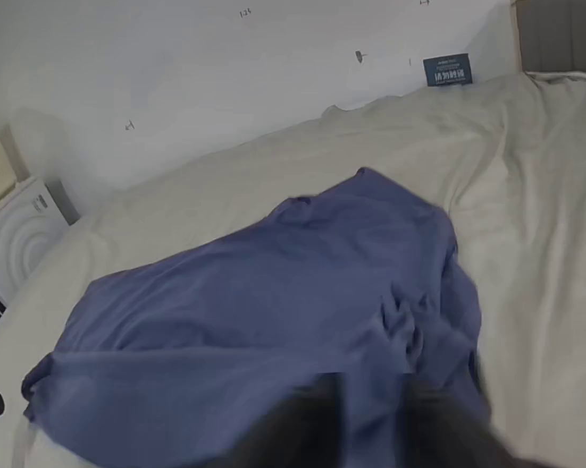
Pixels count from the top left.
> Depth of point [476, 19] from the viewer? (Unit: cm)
76 cm
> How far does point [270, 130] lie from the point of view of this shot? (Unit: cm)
112 cm
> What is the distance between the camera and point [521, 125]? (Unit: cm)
40 cm
